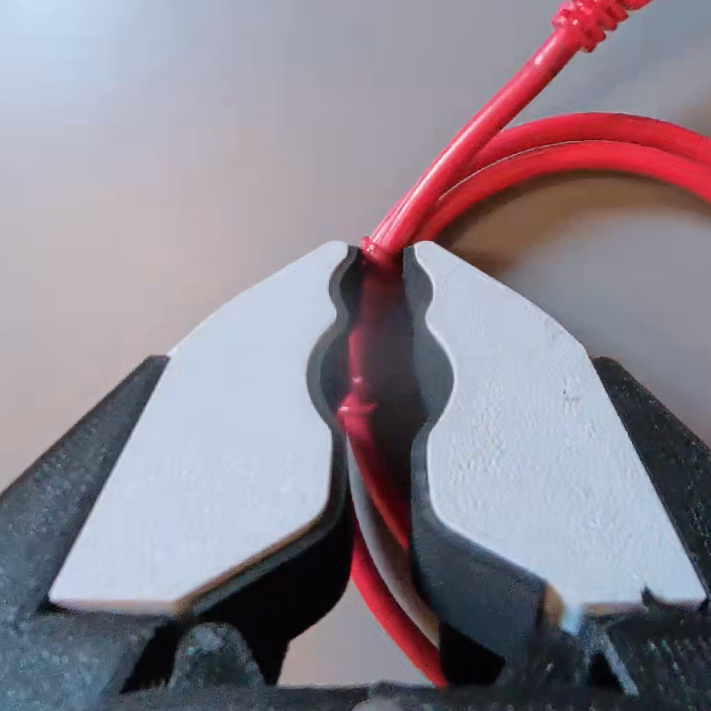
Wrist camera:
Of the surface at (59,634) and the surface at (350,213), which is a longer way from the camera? surface at (350,213)
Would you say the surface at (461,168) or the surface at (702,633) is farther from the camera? surface at (461,168)
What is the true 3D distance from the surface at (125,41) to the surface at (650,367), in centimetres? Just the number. 15.1
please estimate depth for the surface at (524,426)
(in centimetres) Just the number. 8.4
